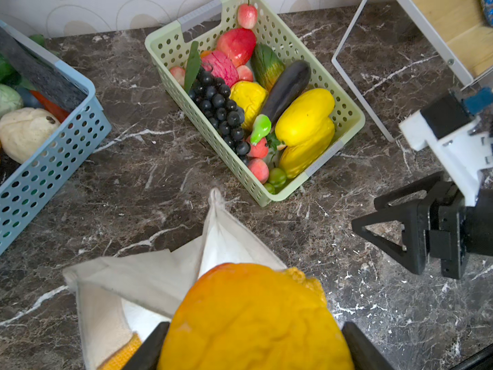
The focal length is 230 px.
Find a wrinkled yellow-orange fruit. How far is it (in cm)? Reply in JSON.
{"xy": [255, 349], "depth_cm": 6.5}
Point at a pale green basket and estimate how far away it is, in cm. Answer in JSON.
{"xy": [166, 46], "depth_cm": 35.5}
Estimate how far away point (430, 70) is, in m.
0.53
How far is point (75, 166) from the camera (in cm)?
34.2
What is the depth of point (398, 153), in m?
0.46
